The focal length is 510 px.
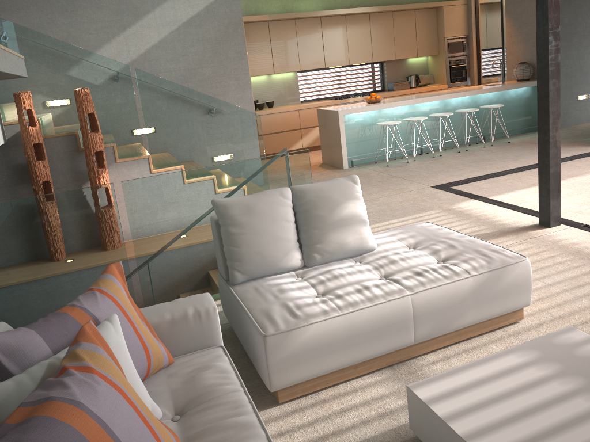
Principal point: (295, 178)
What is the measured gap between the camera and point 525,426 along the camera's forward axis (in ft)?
5.86

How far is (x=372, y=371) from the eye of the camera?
2.62 m

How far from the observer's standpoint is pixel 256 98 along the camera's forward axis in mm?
9837

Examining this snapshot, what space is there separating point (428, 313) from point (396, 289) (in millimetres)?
208

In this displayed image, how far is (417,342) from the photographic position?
8.65 feet

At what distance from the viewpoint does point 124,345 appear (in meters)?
1.79

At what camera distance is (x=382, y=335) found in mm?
2534

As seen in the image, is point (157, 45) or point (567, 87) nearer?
point (157, 45)

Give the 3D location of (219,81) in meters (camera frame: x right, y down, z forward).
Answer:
(-1.02, -1.31, 6.88)

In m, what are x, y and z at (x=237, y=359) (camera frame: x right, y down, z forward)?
(-0.33, 1.03, 2.88)

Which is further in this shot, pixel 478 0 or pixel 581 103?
pixel 478 0

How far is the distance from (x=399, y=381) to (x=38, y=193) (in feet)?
12.6

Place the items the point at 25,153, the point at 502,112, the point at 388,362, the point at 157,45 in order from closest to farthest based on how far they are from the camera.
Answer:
the point at 388,362
the point at 25,153
the point at 157,45
the point at 502,112

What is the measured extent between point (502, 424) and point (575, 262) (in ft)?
7.29

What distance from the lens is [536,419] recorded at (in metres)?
1.81

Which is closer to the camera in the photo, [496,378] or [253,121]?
[496,378]

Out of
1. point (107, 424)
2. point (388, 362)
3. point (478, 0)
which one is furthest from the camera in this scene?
point (478, 0)

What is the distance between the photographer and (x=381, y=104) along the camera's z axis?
25.6 feet

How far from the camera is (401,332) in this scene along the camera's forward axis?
8.44ft

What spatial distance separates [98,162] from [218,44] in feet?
8.31

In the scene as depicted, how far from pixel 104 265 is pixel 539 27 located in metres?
3.75

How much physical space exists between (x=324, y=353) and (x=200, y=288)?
4.73ft

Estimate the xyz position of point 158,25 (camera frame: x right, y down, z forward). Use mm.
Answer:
(-1744, -1948, 6489)
